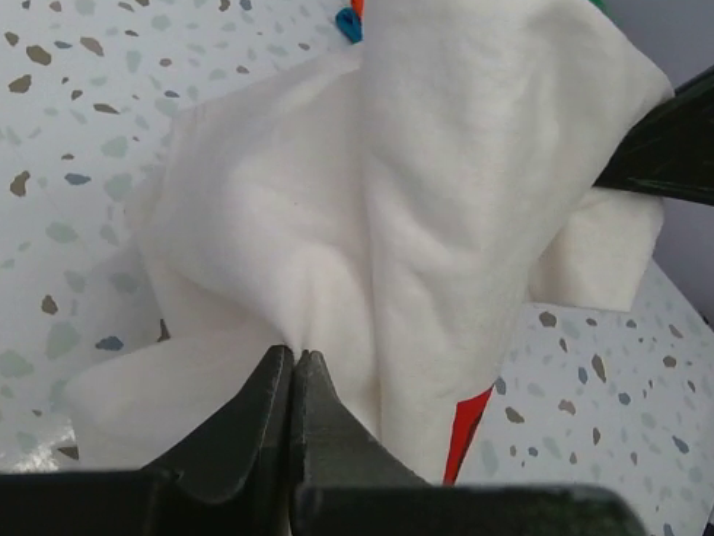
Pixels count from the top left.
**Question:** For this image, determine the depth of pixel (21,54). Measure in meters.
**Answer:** Estimated at 0.389 metres.

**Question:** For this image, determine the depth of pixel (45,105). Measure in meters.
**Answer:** Estimated at 0.382 metres.

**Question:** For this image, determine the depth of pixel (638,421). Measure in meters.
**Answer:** Estimated at 0.535 metres.

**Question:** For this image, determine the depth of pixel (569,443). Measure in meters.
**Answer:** Estimated at 0.482 metres.

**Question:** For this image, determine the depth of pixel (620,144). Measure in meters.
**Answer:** Estimated at 0.181 metres.

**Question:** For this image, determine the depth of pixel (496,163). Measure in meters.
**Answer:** Estimated at 0.151 metres.

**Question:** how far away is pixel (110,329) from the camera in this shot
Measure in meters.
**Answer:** That's 0.343 metres.

